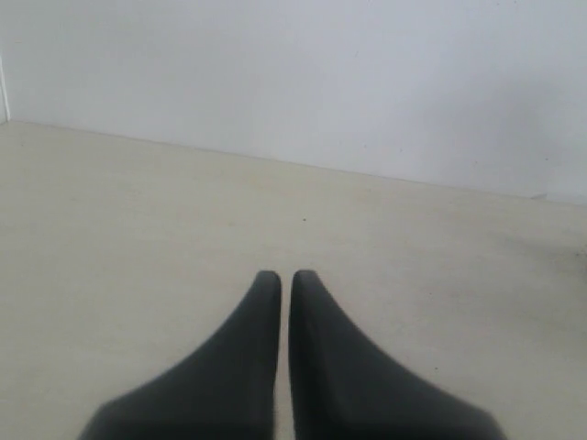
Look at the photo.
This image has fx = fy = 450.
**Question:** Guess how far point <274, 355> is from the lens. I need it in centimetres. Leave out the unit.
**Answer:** 8.1

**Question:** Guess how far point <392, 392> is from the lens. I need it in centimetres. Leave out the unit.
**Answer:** 6.2

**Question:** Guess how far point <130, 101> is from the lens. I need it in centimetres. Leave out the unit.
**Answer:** 67.4

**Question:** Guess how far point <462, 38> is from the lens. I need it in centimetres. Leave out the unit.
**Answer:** 59.5

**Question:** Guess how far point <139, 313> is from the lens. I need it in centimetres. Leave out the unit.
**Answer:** 38.2

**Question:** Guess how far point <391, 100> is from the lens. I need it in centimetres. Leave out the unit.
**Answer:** 64.5

